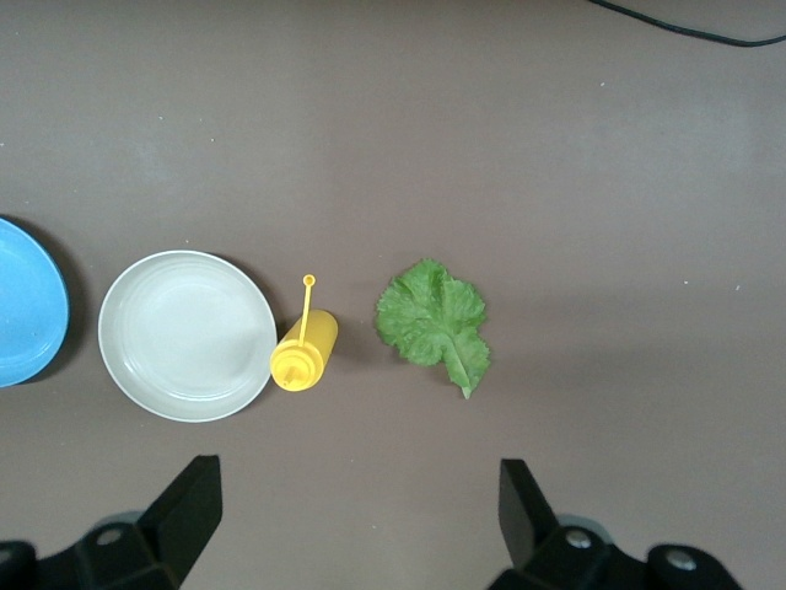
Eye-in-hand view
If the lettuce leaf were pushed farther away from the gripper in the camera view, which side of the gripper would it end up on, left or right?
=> right
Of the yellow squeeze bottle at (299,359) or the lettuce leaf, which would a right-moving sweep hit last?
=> the lettuce leaf
